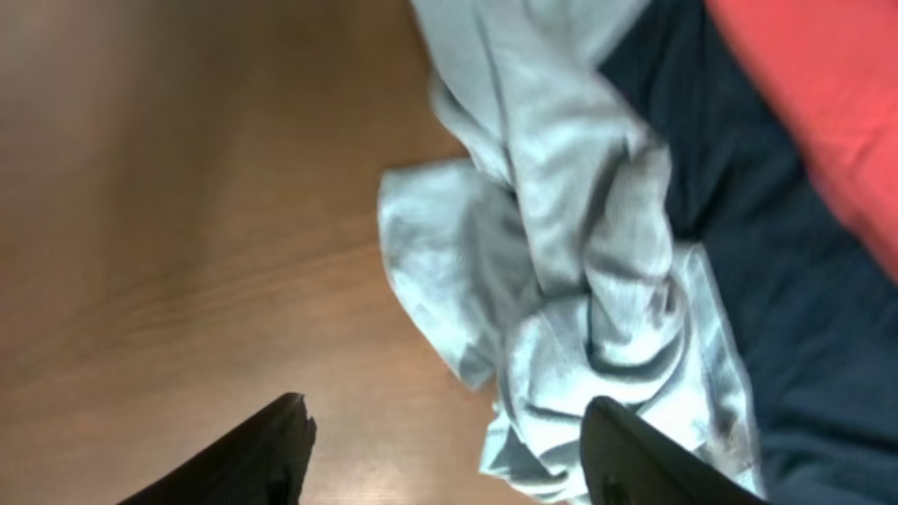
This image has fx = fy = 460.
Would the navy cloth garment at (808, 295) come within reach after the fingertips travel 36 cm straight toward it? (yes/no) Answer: yes
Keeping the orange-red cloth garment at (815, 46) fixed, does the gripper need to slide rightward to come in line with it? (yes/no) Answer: yes
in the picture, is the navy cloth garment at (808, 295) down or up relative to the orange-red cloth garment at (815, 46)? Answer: down
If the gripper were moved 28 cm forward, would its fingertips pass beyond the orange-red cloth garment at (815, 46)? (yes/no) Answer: yes
